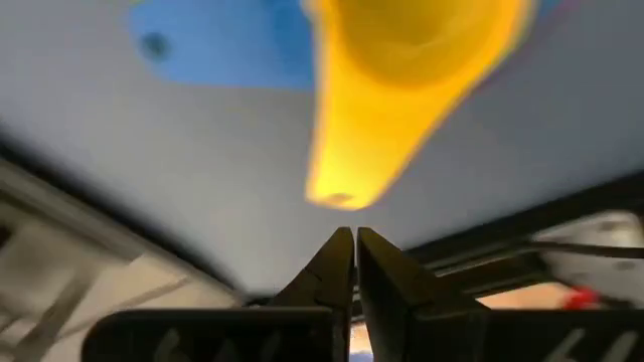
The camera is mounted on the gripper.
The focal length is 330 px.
What is the distance between the camera and point (599, 115)? No need to be exact. Use a full sentence.
Answer: The distance from the camera to point (599, 115) comes out to 18 cm.
how far is it point (612, 316) to point (599, 115)
No need to be exact. Use a full sentence.
Answer: Measured in 3D, the distance from point (612, 316) to point (599, 115) is 20 cm.
Depth to point (388, 89), please. No need to be exact. Use a full sentence.
Answer: From where the picture was taken, point (388, 89) is about 11 cm away.
What's the depth of point (121, 128) in this frame? No need to be exact. Tell me briefly.
Answer: The depth of point (121, 128) is 22 cm.
Distance of point (263, 111) from camera < 12 cm? Yes or no?
Answer: no
So which is further, point (612, 316) or point (370, 89)? Use a full sentence.
Answer: When point (612, 316) and point (370, 89) are compared by camera distance, the farther is point (370, 89).
What's the camera's distance to point (420, 93)? No need to be exact. Use a full sentence.
Answer: Relative to the camera, point (420, 93) sits at a depth of 11 cm.
Now find how far point (420, 93) is from point (121, 128). No need to be exact. Use a full sentence.
Answer: In the real scene, point (121, 128) and point (420, 93) are separated by 21 cm, point to point.
